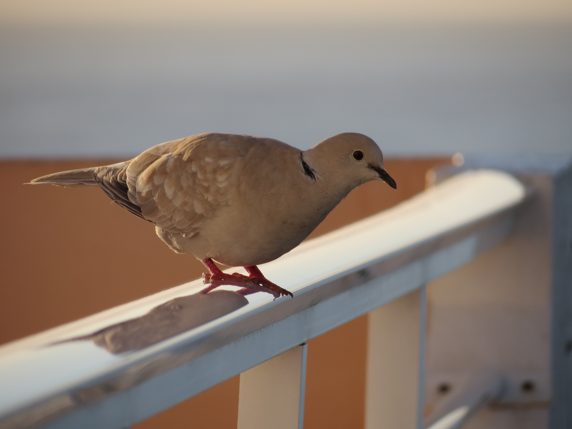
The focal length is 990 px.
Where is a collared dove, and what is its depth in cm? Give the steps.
Position in the image: (237, 195)
Endpoints: (34, 181), (394, 187)
Apparent size = √((394 − 34)² + (187 − 181)²) = 360 px
True size ≈ 30.0 cm
Distance = focal length × true size ÷ apparent size = 990 × 30.0 ÷ 360 = 82.5 cm
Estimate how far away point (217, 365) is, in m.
0.631
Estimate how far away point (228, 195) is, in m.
0.826
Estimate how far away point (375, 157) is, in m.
0.812
